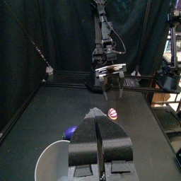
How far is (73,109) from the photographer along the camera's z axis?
0.688 meters

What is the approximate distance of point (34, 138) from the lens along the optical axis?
53.7 centimetres

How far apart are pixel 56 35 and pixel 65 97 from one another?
1.617ft

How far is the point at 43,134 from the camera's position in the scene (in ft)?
1.821

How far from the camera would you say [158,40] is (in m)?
0.945

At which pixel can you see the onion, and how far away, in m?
(112, 113), 0.641 m

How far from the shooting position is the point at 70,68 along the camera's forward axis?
1.125 metres

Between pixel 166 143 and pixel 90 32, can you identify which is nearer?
pixel 166 143

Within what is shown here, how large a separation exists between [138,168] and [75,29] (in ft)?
2.979

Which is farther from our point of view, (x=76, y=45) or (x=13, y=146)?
(x=76, y=45)

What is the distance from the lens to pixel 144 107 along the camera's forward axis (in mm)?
703

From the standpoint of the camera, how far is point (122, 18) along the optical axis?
93.5 cm

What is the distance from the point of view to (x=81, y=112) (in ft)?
2.207

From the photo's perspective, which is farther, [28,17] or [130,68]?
[130,68]

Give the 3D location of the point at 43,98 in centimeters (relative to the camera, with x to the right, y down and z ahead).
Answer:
(-33.4, 4.3, 78.4)

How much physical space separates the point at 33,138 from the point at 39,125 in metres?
0.067

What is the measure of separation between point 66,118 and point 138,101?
48.0cm

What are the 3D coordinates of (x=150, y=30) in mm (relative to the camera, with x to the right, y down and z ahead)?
(517, -392, 949)
